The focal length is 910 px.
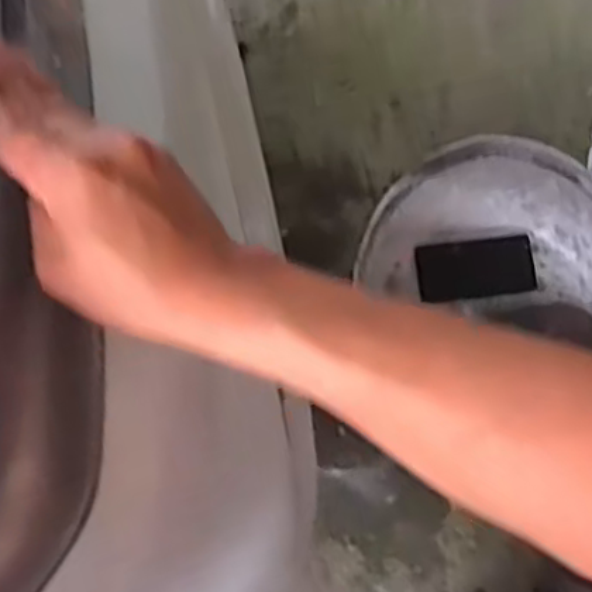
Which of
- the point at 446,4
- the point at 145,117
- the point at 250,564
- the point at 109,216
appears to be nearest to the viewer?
the point at 109,216

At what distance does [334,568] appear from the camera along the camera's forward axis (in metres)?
1.087

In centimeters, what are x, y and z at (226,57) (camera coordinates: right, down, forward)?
(-6.6, -22.8, 87.3)

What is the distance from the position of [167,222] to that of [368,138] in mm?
840

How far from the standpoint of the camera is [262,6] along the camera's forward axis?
1.297 metres

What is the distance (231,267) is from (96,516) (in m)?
0.138

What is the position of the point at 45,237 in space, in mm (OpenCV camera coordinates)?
(-112, -27, 435)

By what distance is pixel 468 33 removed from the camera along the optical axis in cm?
126.2

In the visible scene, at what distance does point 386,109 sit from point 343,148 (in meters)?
0.085

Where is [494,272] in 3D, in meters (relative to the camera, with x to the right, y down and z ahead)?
(0.227, -0.026, 1.030)

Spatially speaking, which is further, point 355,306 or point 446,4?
point 446,4

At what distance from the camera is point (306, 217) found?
120.1cm

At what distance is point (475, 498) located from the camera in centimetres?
43.5

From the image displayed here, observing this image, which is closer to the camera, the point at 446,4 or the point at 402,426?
the point at 402,426

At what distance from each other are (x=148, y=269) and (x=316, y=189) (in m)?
0.806

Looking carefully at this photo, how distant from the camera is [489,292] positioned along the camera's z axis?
3.375 feet

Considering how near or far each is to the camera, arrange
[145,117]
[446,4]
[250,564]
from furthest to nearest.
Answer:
[446,4] → [250,564] → [145,117]

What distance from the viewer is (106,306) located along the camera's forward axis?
0.432m

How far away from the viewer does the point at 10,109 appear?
43.5 centimetres

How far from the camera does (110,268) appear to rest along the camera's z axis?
16.71 inches

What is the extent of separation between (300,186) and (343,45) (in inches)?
8.92

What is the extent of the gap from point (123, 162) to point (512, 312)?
2.215 feet

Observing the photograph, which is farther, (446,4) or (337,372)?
(446,4)
